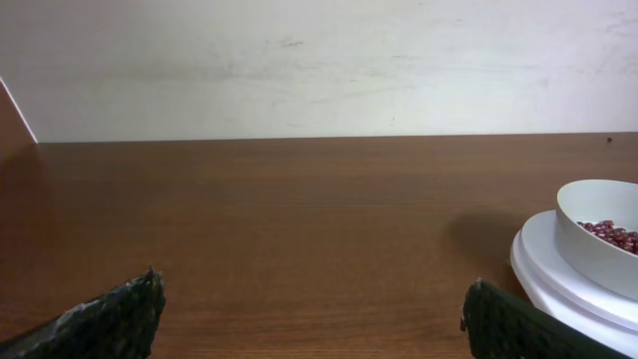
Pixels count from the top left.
Relative to the camera, the scale near 599,312 sits at a depth of 9.5 inches.
In the wrist camera image, pointing straight at the scale near 599,312 requires the gripper to move down.
Relative to the end effector, the scale near 599,312 falls on the right.
